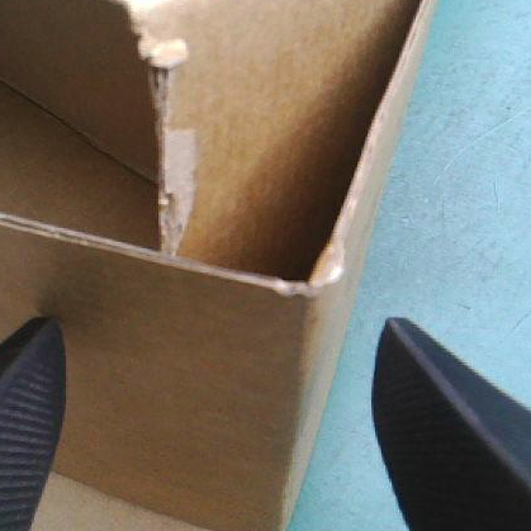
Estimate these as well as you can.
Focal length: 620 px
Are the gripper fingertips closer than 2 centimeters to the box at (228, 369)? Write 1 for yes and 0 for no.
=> 1
